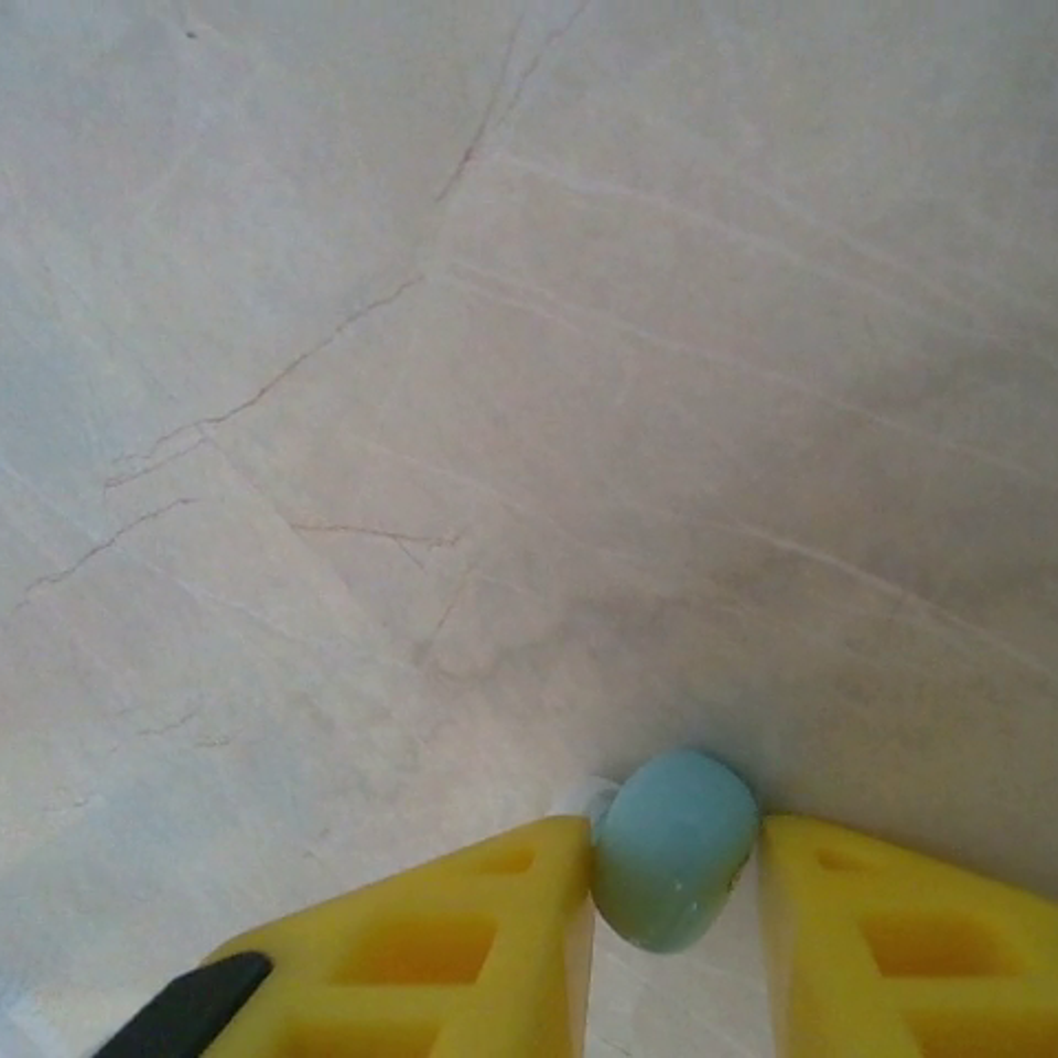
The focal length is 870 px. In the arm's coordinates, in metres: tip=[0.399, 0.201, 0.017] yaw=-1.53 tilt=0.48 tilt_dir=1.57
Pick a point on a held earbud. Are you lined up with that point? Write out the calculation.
Held earbud: pixel (675, 849)
Spot straight below the gripper: (673, 858)
Error right in the image ≈ 0.002 m
Error up in the image ≈ 0.008 m
Image right, in the arm's axes = (cos(yaw), sin(yaw)) = (cos(-1.53), sin(-1.53)) = (0.041, -0.999)
Image up, in the arm's axes = (-sin(yaw), cos(yaw)) = (0.999, 0.041)
Move = error right × image right + error up × image up = 0.002 × (0.041, -0.999) + 0.008 × (0.999, 0.041) = (0.008, -0.002) m
New position = tip + move = (0.399, 0.201) + (0.008, -0.002) = (0.407, 0.199) m
Length of the move = √(0.008² + (-0.002)²) = 0.008 m
Lined up (within 0.02 m)? 0.008 < 0.02, so yes
